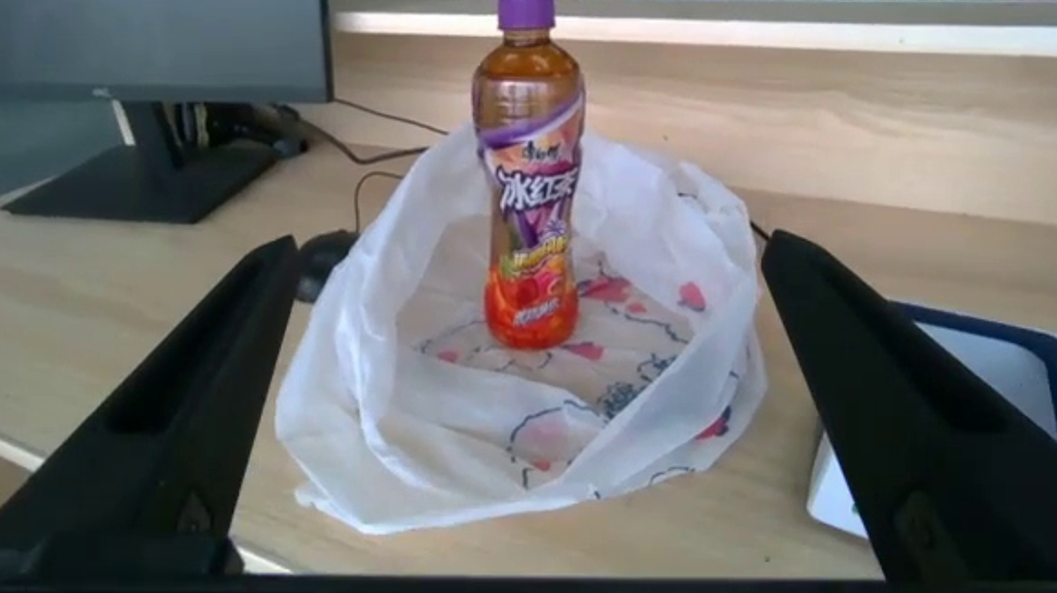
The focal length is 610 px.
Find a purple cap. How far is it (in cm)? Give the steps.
Location: (524, 4)
Edge pixels: (499, 10), (554, 10)
Apparent size = 554 − 499 = 55 px
Physical size ≈ 2.9 cm
Depth = focal length × physical size / apparent size = 610 × 2.9 / 55 = 32.2 cm
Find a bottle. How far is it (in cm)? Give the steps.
Location: (528, 83)
Edge pixels: (484, 169), (579, 169)
Apparent size = 579 − 484 = 95 px
Physical size ≈ 5.5 cm
Depth = focal length × physical size / apparent size = 610 × 5.5 / 95 = 35.3 cm
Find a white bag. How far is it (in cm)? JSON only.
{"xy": [444, 429], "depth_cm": 34.1}
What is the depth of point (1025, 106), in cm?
49.7
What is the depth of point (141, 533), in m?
0.06
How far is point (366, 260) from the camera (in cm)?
38.5
